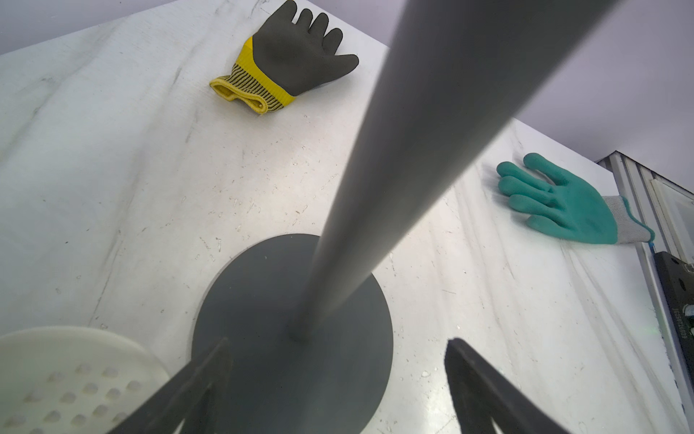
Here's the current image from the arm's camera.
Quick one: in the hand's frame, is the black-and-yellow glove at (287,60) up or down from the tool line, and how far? Up 10.9 centimeters.
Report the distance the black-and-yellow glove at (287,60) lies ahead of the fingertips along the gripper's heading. About 28.2 centimeters.
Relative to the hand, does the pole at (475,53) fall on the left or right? Right.
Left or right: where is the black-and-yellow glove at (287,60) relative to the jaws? Left.
